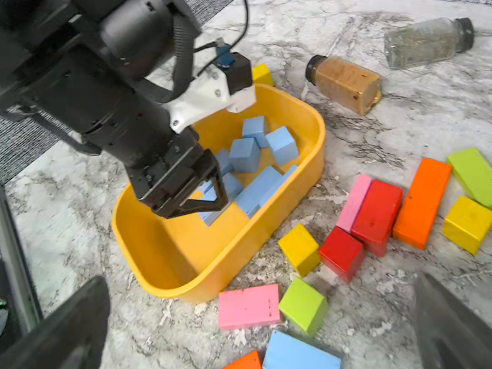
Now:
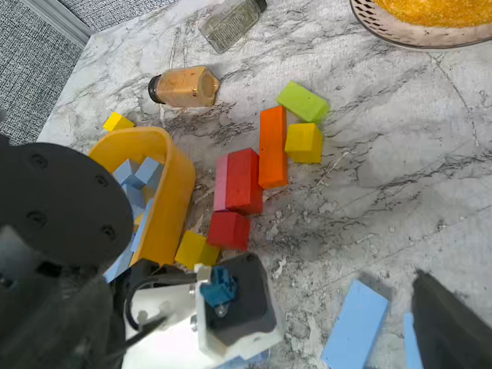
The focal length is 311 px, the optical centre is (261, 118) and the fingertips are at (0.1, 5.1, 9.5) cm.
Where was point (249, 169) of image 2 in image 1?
[392, 210]
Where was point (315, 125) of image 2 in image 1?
out of view
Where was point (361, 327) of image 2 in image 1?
out of view
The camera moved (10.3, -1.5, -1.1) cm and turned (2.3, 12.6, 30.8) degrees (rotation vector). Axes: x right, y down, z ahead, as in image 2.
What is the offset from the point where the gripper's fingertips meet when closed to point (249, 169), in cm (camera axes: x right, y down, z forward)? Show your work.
In image 1: (392, 210)
Lens distortion: small
With the camera's turn undone = (392, 210) rotated by (-2.3, -12.6, -30.8) degrees = (350, 158)
Shift in x = 350 - 249 = 101 px
Pixels from centre = 350 - 261 = 89 px
Depth = (focal length · move right - pixels from centre · move ahead) / shift = (311 · 10.3 - 89 · (-1.1)) / 101 = (3203.3 - (-97.9)) / 101 = 3301.2 / 101 = 32.7 cm
Right of the camera ≈ -1.2 cm
Down from the camera ≈ 5.0 cm
Offset = (right, down, depth) - fingertips = (-1.2, 5.0, 32.7) - (0.1, 5.1, 9.5) = (-1.3, -0.1, 23.2) cm
Is that point where the fingertips would close? no
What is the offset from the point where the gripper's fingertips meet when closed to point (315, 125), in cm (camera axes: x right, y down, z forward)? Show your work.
In image 1: out of view, so can't triangulate
Depth by eye ≈ 32.3 cm
Right of the camera = (x - centre x) · depth / focal length = (315 - 261) · 32.3 / 311 = 5.6 cm
Down from the camera = (y - centre y) · depth / focal length = (125 - 118) · 32.3 / 311 = 0.7 cm
Offset = (right, down, depth) - fingertips = (5.6, 0.7, 32.3) - (0.1, 5.1, 9.5) = (5.5, -4.4, 22.8) cm
Is that point where the fingertips would close? no
